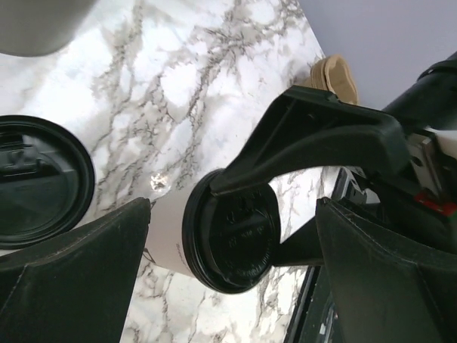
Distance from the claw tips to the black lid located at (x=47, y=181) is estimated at 16.2 cm.
